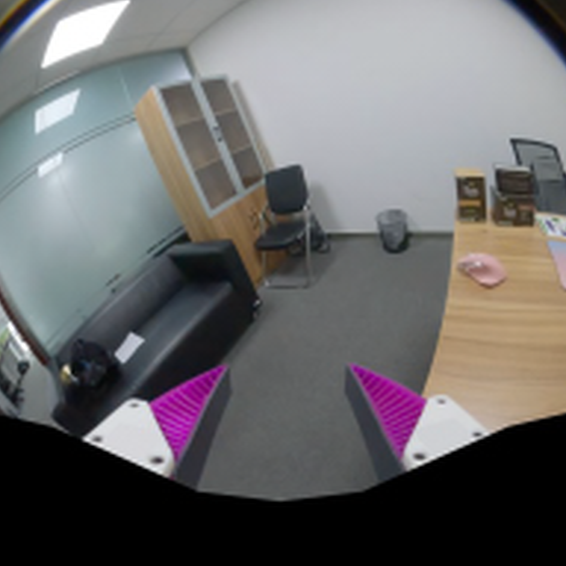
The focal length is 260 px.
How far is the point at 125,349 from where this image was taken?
4.659 ft

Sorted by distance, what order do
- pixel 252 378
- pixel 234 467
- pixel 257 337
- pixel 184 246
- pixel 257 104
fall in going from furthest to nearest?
pixel 257 104, pixel 184 246, pixel 257 337, pixel 252 378, pixel 234 467

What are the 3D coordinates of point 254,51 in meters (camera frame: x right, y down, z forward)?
(-0.243, -2.020, 1.550)

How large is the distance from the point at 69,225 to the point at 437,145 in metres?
2.91

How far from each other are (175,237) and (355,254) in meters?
1.67

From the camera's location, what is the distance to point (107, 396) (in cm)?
108.4

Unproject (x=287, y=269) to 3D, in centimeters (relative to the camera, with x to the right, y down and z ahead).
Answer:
(3.9, -11.6, 226.8)

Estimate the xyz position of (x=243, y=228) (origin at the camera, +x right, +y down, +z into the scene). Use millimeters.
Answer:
(-321, -438, 2034)

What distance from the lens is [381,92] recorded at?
53.90 inches

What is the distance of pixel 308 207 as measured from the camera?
78.17 inches

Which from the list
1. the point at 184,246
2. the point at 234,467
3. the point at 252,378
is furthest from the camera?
the point at 184,246

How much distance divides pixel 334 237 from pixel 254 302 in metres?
1.10

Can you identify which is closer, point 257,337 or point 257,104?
point 257,337

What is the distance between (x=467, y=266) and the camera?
45.1 centimetres

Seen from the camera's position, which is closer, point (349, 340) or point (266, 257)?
point (349, 340)

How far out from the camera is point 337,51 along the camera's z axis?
1280 millimetres

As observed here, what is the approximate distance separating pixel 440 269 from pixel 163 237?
234.7 cm

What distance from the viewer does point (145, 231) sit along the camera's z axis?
207.9cm

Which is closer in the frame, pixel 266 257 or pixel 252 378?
pixel 252 378

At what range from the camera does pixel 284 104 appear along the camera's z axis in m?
1.81

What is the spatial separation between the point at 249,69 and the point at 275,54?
31.8 centimetres

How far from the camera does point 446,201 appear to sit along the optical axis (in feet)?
5.33

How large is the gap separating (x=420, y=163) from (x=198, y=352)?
2.00 meters
